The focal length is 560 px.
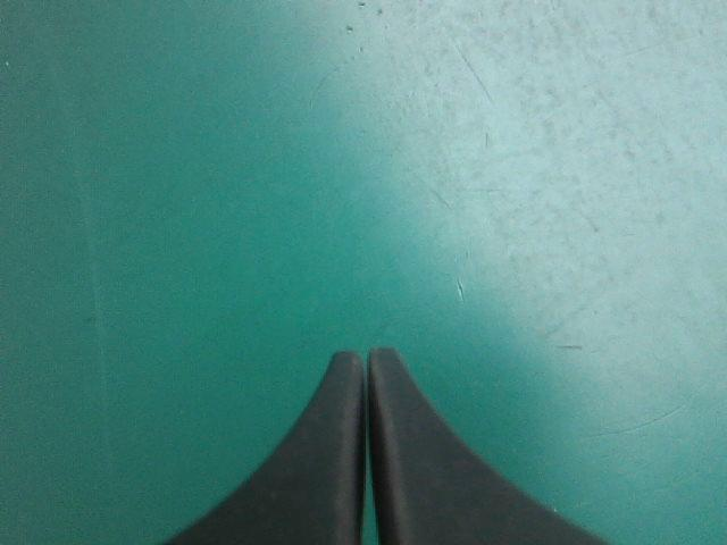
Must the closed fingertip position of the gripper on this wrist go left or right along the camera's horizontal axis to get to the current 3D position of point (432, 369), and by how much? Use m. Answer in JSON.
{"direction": "right", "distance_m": 0.031}

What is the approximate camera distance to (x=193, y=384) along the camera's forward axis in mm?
279

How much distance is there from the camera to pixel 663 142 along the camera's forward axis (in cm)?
23.8

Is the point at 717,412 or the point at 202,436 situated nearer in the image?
the point at 717,412

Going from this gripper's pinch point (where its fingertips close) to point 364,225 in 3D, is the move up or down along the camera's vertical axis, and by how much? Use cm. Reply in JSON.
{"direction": "up", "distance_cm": 4.1}

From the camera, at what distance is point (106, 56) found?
1.017 feet

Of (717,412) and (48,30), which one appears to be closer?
(717,412)

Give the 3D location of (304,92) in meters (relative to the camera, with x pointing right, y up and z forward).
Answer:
(-0.027, 0.076, 0.280)

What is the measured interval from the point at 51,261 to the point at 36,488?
11.8 cm

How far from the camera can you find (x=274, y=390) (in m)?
0.269

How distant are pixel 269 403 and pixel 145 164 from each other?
14.1 centimetres

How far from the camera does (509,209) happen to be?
9.87 inches

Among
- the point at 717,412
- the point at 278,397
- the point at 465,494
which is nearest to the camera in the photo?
the point at 465,494

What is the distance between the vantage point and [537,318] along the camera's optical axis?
24.3 cm

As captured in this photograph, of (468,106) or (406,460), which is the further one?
(468,106)

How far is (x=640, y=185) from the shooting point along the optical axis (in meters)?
0.239

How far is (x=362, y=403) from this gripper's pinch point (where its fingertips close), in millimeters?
22

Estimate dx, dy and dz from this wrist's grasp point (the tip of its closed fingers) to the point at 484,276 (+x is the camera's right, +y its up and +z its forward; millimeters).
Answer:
(54, 17, 130)

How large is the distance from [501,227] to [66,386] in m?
0.235

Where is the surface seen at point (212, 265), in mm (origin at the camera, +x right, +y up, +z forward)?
(-73, -10, 283)

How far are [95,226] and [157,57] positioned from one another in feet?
0.315

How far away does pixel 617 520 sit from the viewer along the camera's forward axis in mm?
229

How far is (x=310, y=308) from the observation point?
0.269 metres

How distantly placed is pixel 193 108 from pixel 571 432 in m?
0.237

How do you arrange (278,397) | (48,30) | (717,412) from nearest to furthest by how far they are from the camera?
(717,412)
(278,397)
(48,30)

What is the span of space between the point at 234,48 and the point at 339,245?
11.8cm

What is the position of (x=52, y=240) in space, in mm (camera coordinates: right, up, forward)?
(-165, 2, 307)
